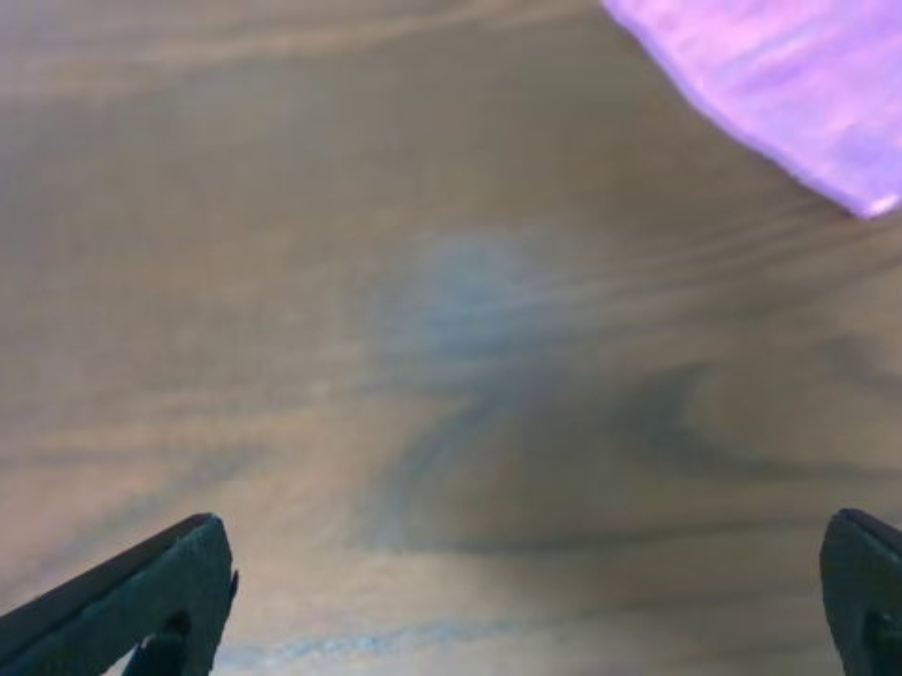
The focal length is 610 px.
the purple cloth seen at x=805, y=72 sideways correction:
12.3cm right
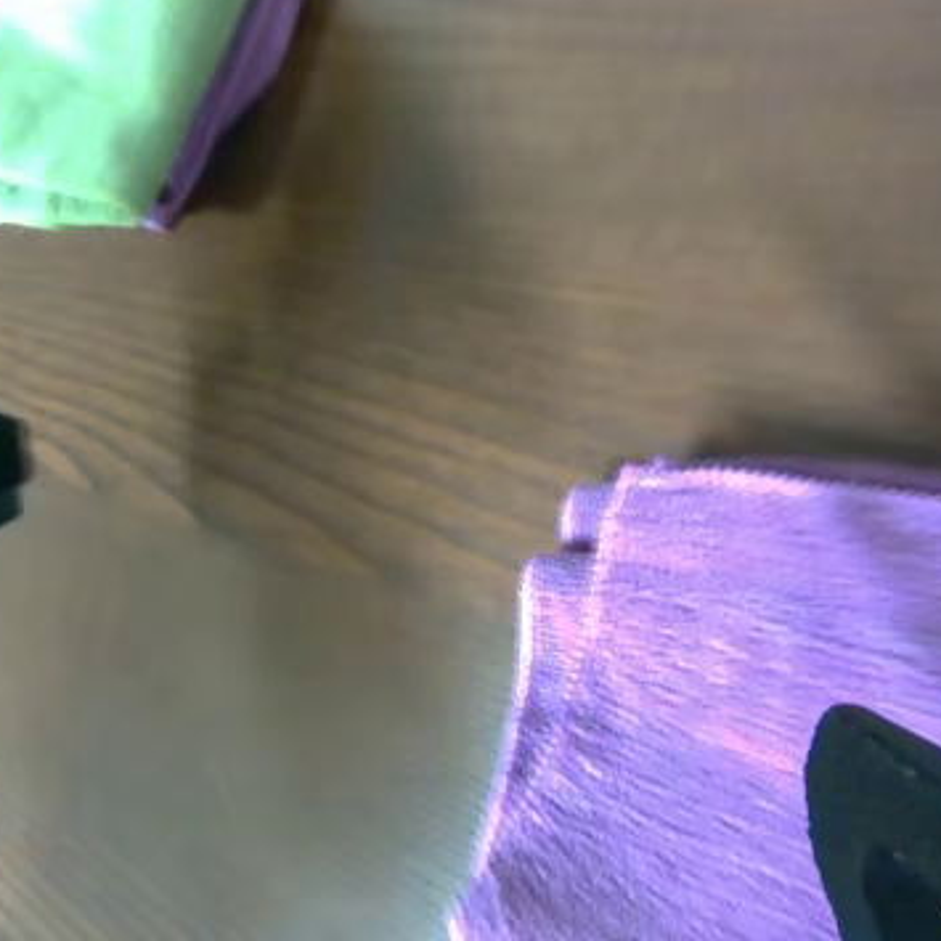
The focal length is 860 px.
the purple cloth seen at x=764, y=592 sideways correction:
8.4cm right
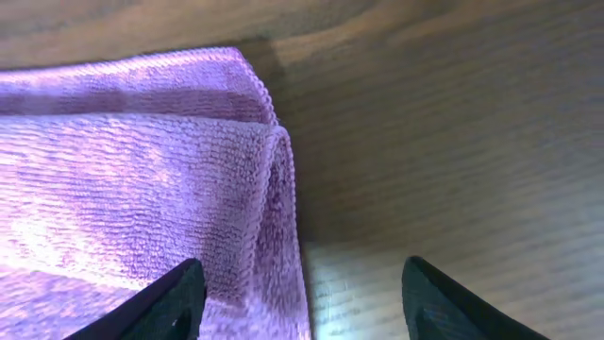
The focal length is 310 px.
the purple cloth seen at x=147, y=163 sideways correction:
5.1cm left
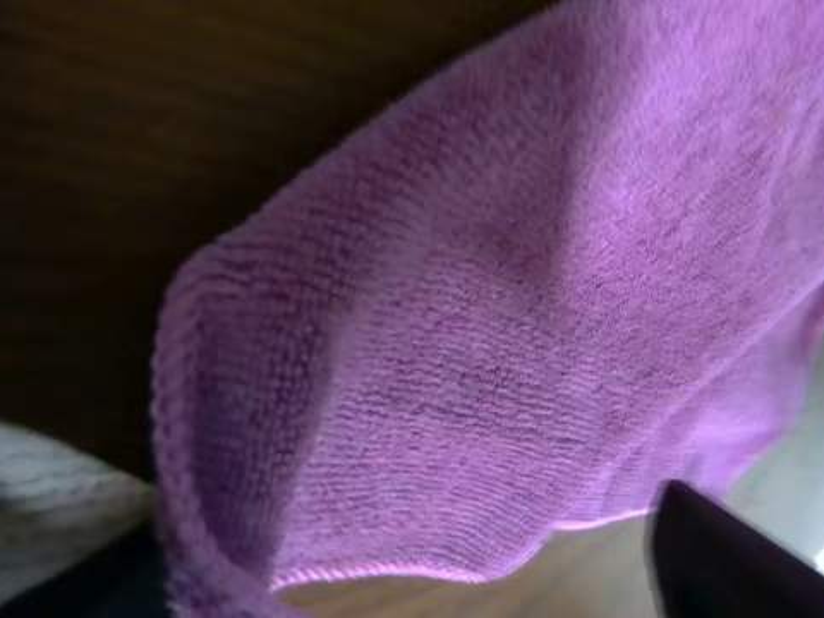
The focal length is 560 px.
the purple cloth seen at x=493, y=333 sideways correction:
1.2cm right
